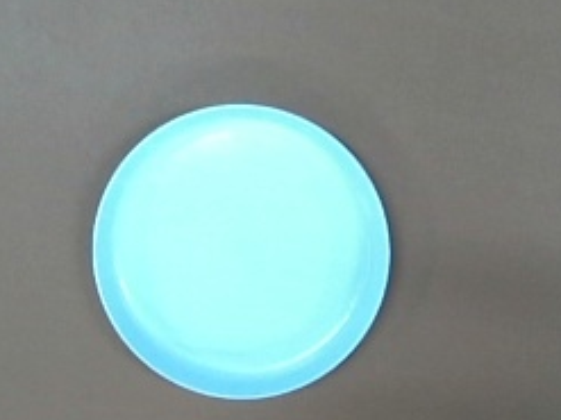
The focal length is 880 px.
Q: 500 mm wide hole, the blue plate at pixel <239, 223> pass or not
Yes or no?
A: Yes
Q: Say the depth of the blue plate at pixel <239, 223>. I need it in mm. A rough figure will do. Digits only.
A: 562
